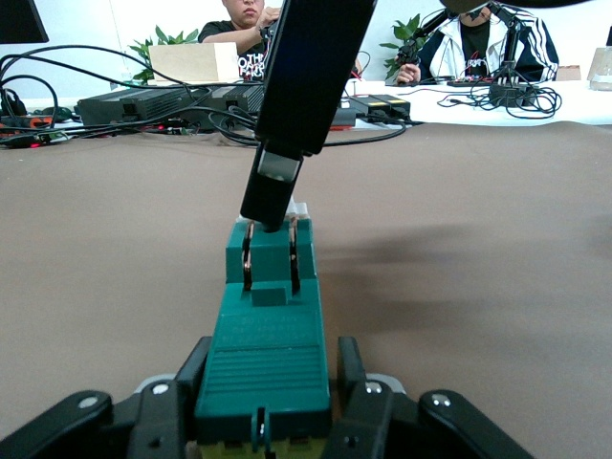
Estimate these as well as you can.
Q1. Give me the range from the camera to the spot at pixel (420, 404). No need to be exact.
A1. From the viewpoint of this photo, the spot at pixel (420, 404) is 4 in away.

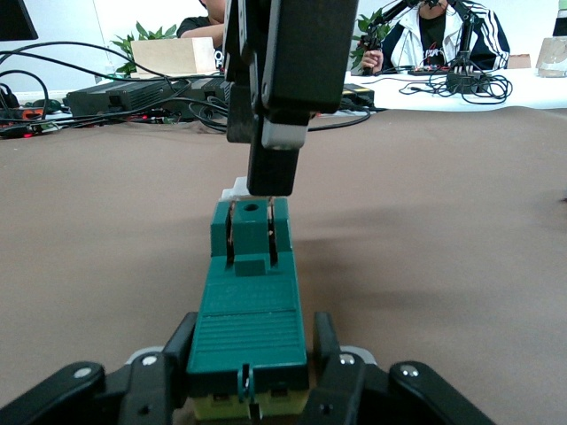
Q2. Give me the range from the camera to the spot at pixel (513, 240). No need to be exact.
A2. From the viewpoint of this photo, the spot at pixel (513, 240) is 9 in away.

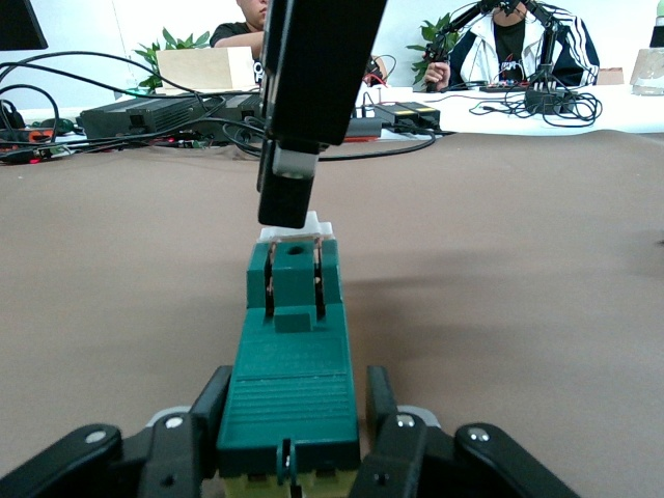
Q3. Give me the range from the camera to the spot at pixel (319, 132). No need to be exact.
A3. From the viewpoint of this photo, the spot at pixel (319, 132) is 6 in away.

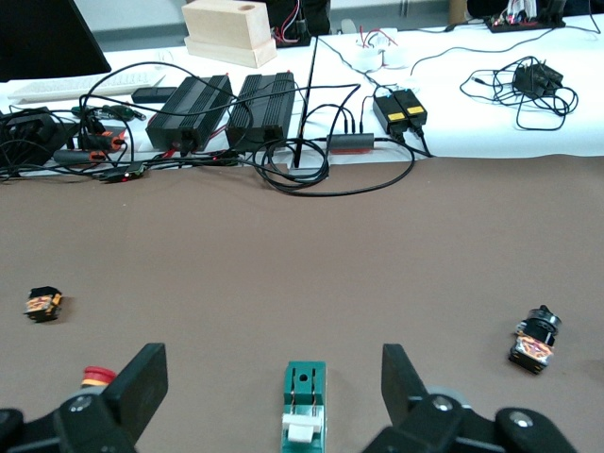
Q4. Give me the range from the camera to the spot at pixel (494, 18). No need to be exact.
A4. From the viewpoint of this photo, the spot at pixel (494, 18) is 43 in away.

